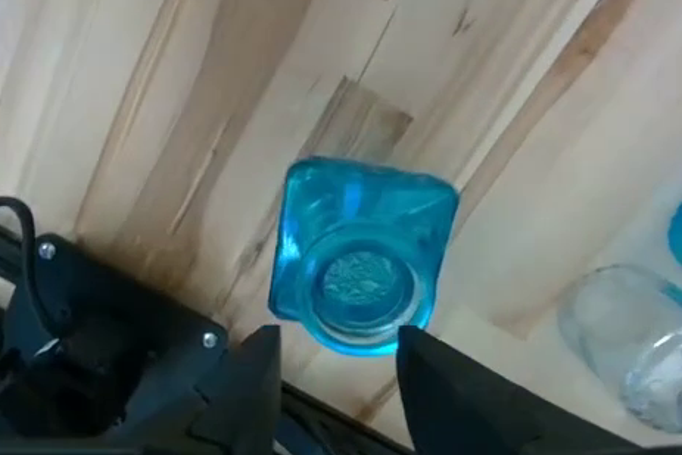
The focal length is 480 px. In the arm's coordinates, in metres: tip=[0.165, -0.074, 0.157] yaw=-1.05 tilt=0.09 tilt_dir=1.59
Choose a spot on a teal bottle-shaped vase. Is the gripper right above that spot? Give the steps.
Teal bottle-shaped vase: pixel (366, 217)
Where the gripper would land: (345, 282)
Gap right in the image ≈ 0.006 m
Gap up in the image ≈ 0.017 m
Image right, in the arm's axes = (cos(yaw), sin(yaw)) = (cos(-1.05), sin(-1.05)) = (0.498, -0.867)
Image up, in the arm's axes = (-sin(yaw), cos(yaw)) = (0.867, 0.498)
Move = gap right × image right + gap up × image up = 0.006 × (0.498, -0.867) + 0.017 × (0.867, 0.498) = (0.018, 0.003) m
New position = tip + move = (0.165, -0.074) + (0.018, 0.003) = (0.183, -0.071) m
Distance to move = √(0.018² + 0.003²) = 0.018 m
Lined up (within 0.02 m)? 0.018 < 0.02, so yes
